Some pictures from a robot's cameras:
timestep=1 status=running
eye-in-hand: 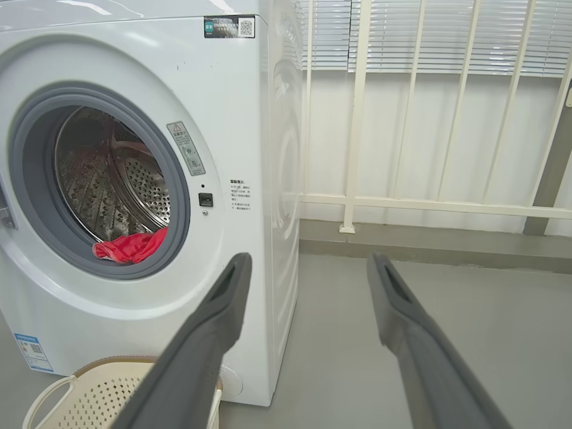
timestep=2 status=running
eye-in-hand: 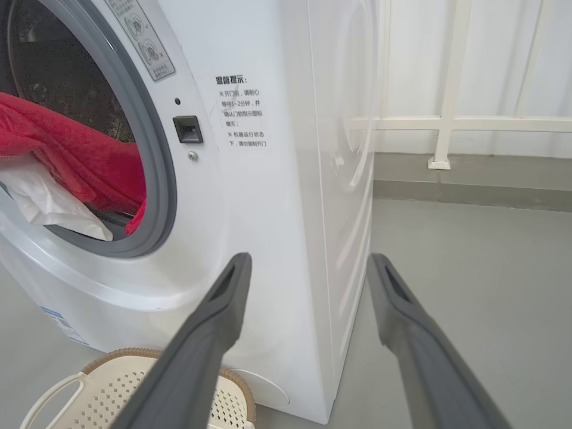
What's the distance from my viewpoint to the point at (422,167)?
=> 43.8 inches
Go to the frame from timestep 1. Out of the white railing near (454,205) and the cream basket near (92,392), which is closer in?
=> the cream basket
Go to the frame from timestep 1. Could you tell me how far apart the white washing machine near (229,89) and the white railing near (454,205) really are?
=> 50.4 inches
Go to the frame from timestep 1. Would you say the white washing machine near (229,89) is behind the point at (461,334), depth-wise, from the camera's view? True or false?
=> false
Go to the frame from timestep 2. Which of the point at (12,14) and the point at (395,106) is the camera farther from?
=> the point at (395,106)
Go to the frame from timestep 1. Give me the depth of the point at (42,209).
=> 22.7 inches
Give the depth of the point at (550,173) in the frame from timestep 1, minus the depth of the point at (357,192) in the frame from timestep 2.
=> 31.3 inches
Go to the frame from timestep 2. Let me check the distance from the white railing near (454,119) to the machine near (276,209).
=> 40.1 inches
